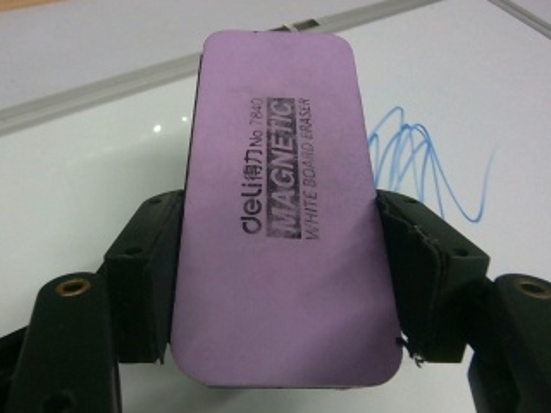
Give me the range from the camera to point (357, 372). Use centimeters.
8.0 cm
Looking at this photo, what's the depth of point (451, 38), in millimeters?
297 mm
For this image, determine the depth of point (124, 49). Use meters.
0.239 m
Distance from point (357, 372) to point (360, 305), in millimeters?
14 mm
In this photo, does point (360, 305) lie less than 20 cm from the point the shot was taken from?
yes
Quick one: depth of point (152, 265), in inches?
2.7 in
